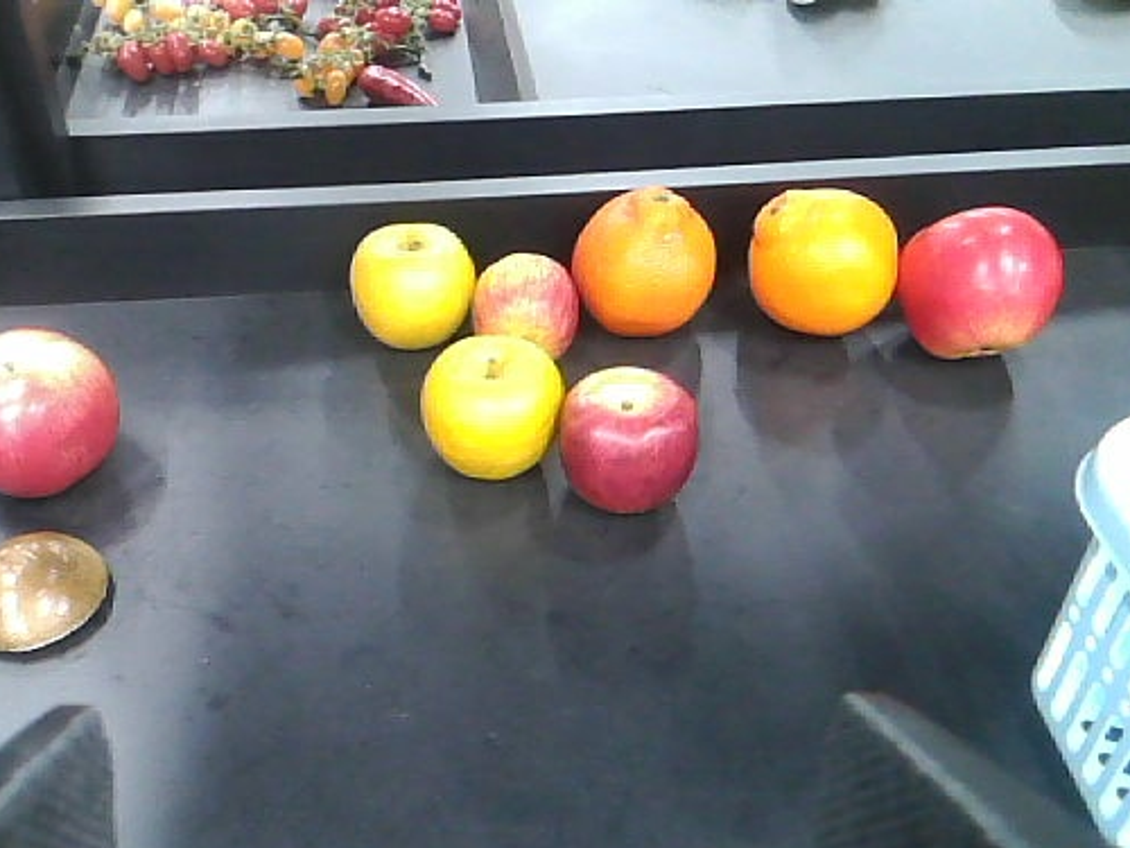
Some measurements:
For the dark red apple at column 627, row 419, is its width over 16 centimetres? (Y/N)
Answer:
N
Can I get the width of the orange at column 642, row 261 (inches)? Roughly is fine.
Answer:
approx. 3 inches
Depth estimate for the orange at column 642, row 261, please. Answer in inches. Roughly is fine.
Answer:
approx. 27 inches
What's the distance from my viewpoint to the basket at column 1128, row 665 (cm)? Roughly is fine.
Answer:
approx. 44 centimetres
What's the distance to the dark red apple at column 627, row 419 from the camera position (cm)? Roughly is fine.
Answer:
approx. 59 centimetres
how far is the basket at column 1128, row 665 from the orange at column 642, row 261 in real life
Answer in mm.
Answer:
approx. 363 millimetres
